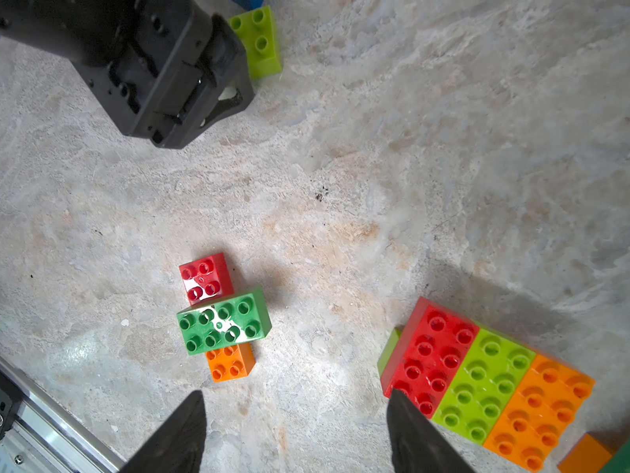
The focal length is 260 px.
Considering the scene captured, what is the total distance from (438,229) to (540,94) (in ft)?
0.333

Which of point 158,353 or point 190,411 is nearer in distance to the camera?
point 190,411

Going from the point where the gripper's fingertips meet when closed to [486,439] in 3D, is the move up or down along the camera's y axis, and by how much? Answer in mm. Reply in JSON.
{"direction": "down", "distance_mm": 61}

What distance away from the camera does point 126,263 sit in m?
0.238

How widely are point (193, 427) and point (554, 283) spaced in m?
0.236

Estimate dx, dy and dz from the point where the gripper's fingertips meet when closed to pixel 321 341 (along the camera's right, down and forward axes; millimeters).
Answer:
(11, 27, 125)

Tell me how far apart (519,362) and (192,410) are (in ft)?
0.588

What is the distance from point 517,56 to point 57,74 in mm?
382

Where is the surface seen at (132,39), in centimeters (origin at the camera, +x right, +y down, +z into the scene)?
(-8.7, -8.7, 12.3)

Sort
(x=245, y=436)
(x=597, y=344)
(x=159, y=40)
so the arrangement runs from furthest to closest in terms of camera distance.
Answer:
(x=245, y=436), (x=597, y=344), (x=159, y=40)

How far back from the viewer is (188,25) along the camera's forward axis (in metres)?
0.118

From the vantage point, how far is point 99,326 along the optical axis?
0.804ft

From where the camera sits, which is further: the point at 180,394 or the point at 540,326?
the point at 180,394

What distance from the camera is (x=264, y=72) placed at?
206 mm

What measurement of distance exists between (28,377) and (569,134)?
20.99 inches

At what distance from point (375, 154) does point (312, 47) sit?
90 mm

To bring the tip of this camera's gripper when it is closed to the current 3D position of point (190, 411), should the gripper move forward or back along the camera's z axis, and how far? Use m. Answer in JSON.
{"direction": "back", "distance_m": 0.018}

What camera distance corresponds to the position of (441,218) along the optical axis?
0.203 meters

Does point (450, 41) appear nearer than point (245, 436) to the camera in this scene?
Yes

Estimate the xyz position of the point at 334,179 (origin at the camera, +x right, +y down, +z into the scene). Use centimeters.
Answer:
(1.4, -4.1, 21.1)

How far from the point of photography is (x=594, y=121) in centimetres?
19.0

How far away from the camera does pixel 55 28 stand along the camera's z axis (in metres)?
0.109

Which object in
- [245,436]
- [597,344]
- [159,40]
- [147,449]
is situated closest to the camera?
[147,449]

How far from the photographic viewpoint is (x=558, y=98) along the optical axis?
19.2 cm

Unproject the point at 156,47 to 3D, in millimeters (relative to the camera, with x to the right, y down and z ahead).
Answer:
(-76, -83, 124)

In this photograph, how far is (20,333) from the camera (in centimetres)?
25.9

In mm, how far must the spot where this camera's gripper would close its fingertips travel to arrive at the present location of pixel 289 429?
169
